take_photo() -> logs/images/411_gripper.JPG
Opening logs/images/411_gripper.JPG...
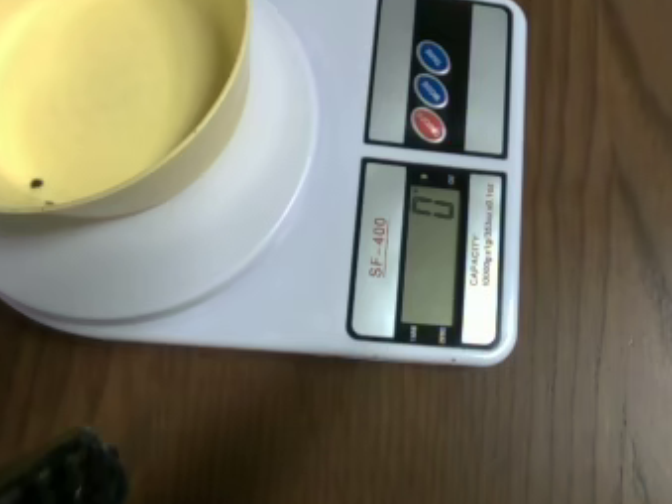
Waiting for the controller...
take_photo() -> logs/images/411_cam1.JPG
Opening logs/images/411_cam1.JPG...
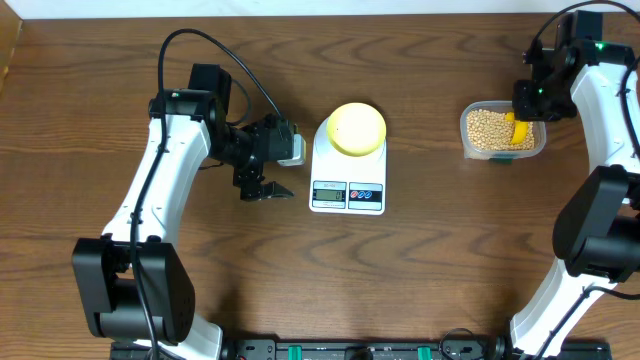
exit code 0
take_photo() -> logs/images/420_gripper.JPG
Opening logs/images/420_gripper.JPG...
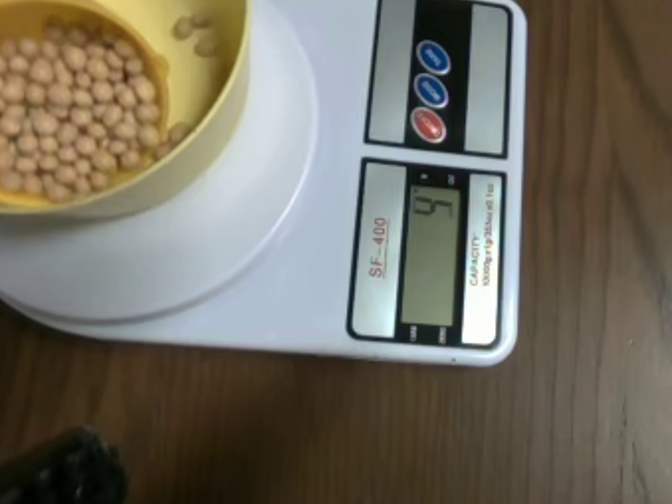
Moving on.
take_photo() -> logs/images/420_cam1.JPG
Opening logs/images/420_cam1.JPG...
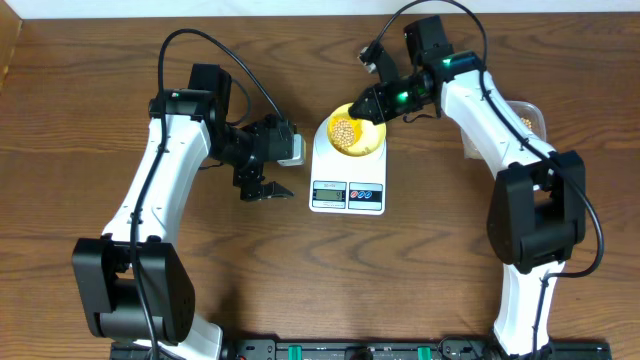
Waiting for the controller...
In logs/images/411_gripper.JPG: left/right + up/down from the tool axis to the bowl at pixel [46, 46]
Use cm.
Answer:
left by 13.5 centimetres and up by 3.5 centimetres
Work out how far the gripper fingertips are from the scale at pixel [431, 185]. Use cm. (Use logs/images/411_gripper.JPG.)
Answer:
about 16.1 centimetres
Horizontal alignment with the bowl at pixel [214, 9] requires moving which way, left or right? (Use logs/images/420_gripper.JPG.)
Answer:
left
